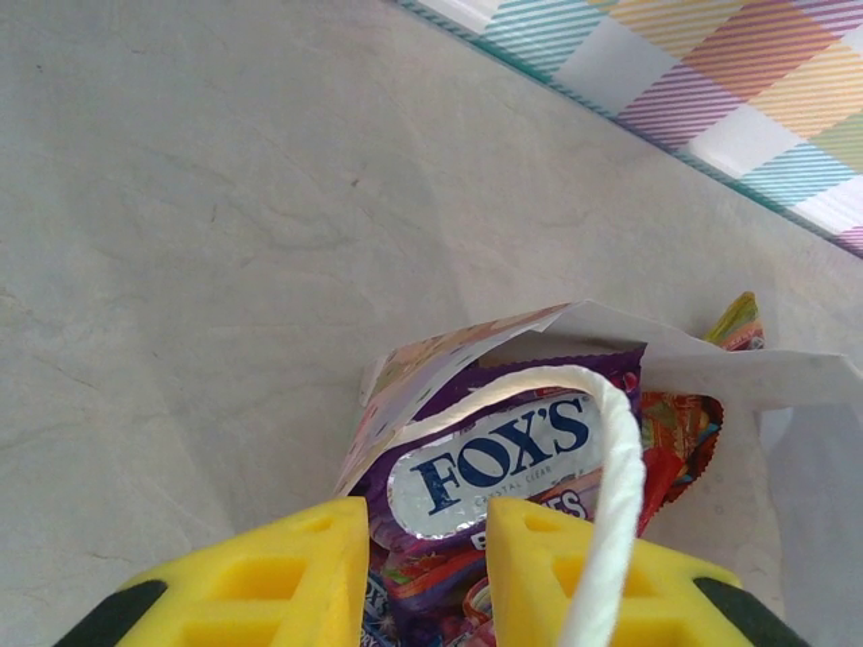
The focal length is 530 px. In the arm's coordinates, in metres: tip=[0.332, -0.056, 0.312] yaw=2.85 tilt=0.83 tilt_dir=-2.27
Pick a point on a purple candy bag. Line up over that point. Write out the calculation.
Purple candy bag: at (499, 452)
Going straight down, the gripper lands at: (249, 496)
Error right in the image: about 0.074 m
Error up in the image: about 0.019 m
Image right, in the arm's axes = (cos(yaw), sin(yaw)) = (cos(2.85), sin(2.85)) = (-0.958, 0.287)
Image up, in the arm's axes = (-sin(yaw), cos(yaw)) = (-0.287, -0.958)
Move = error right * image right + error up * image up = 0.074 * (-0.958, 0.287) + 0.019 * (-0.287, -0.958) = (-0.076, 0.003) m
New position = tip + move = (0.332, -0.056) + (-0.076, 0.003) = (0.256, -0.053) m
Length of the move = sqrt((-0.076)^2 + 0.003^2) = 0.076 m
Already lined up (within 0.02 m)? 0.076 >= 0.02, so no
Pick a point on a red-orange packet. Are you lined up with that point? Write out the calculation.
Red-orange packet: at (678, 438)
Going straight down, the gripper lands at: (249, 496)
Error right in the image: about 0.176 m
Error up in the image: about 0.027 m
Image right, in the arm's axes = (cos(yaw), sin(yaw)) = (cos(2.85), sin(2.85)) = (-0.958, 0.287)
Image up, in the arm's axes = (-sin(yaw), cos(yaw)) = (-0.287, -0.958)
Move = error right * image right + error up * image up = 0.176 * (-0.958, 0.287) + 0.027 * (-0.287, -0.958) = (-0.176, 0.025) m
New position = tip + move = (0.332, -0.056) + (-0.176, 0.025) = (0.156, -0.031) m
Length of the move = sqrt((-0.176)^2 + 0.025^2) = 0.178 m
Lined up (within 0.02 m)? 0.178 >= 0.02, so no
